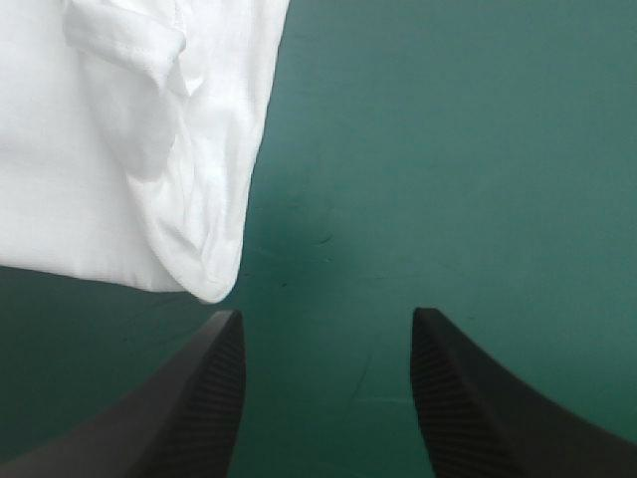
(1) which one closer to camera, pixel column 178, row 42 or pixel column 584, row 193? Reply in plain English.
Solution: Pixel column 178, row 42 is in front.
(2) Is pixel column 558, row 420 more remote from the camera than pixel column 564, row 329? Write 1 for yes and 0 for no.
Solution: 0
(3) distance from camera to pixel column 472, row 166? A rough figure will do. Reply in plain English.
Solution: It's 261 millimetres away.
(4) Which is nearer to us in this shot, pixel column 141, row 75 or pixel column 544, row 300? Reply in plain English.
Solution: It looks like pixel column 141, row 75 is nearer.
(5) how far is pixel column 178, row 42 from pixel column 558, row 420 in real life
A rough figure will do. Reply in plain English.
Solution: Roughly 201 millimetres in a straight line.
